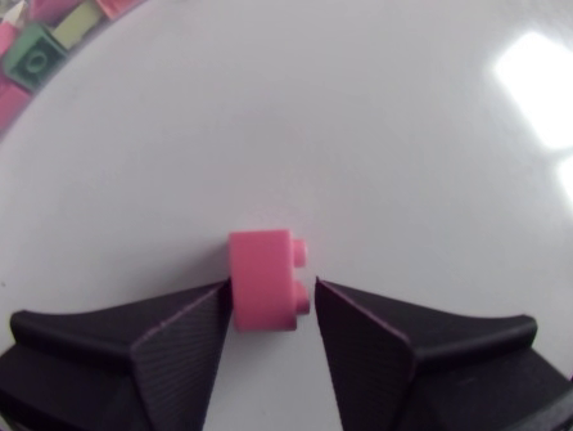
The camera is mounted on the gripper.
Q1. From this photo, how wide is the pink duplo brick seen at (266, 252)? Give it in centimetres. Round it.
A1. 2 cm

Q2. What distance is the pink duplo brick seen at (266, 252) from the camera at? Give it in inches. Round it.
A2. 3 in

